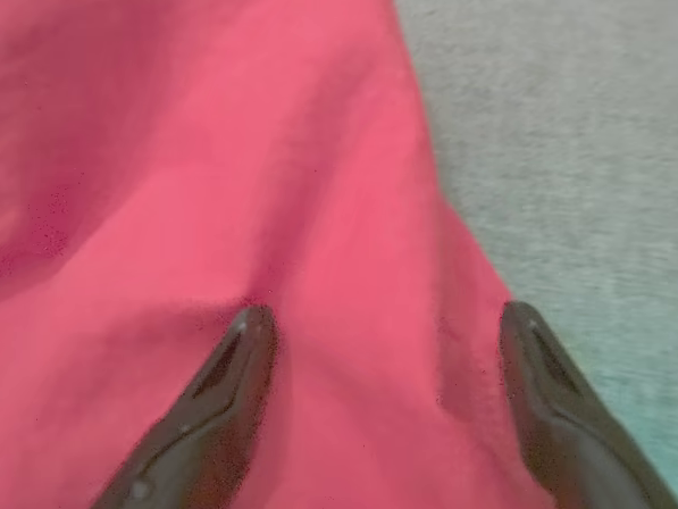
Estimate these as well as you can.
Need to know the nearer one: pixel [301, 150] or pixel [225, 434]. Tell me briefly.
That's pixel [225, 434].
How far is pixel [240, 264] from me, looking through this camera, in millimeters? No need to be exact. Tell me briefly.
Estimated at 109 mm.
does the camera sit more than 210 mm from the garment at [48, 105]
No.
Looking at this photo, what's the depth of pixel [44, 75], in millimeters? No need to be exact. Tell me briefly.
129 mm or so.
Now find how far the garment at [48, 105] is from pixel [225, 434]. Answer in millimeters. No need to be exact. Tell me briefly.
Around 91 mm.
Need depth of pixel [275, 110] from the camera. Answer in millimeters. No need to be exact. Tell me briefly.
Roughly 117 mm from the viewpoint.
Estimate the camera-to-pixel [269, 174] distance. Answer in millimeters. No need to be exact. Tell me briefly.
I'd say 113 mm.
